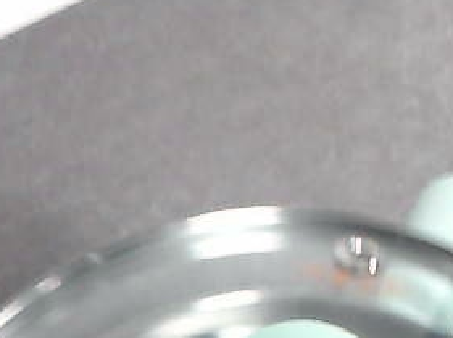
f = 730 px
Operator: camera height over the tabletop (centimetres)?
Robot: 31.3 centimeters
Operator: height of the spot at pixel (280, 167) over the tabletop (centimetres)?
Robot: 0.0 centimeters
